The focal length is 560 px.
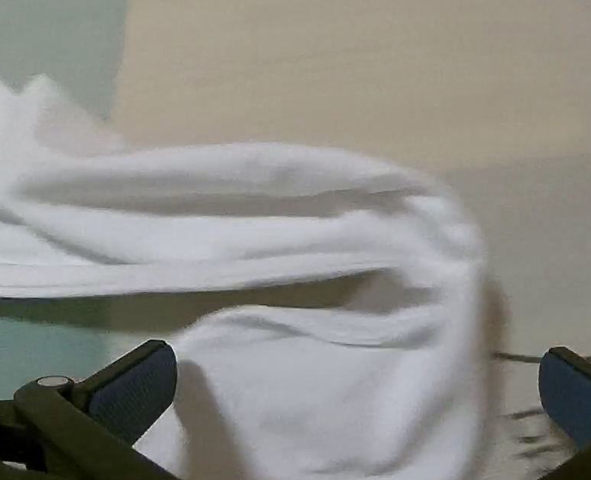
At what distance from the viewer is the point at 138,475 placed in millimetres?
67

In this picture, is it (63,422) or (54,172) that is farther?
(54,172)

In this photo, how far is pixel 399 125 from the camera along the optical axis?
0.756 feet

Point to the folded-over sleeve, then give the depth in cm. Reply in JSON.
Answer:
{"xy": [328, 393], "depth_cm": 14.9}

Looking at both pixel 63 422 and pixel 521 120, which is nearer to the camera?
pixel 63 422

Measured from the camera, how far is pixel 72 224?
186 mm

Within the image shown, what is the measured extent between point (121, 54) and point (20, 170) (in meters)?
0.093

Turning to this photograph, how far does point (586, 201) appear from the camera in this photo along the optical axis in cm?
20.9

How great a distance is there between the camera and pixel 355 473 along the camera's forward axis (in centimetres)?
14.3

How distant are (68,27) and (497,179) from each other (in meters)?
0.227

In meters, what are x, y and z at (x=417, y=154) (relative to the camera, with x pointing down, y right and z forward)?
(-0.035, 0.049, 0.222)

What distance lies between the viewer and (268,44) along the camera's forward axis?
0.256 metres

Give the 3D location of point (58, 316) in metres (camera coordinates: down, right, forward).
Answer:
(0.028, -0.086, 0.190)

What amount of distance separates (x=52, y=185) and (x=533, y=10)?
25.6 centimetres

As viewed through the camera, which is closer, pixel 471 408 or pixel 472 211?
pixel 471 408

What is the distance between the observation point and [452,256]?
154 millimetres

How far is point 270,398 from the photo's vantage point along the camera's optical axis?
0.149m

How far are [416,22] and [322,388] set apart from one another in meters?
0.195
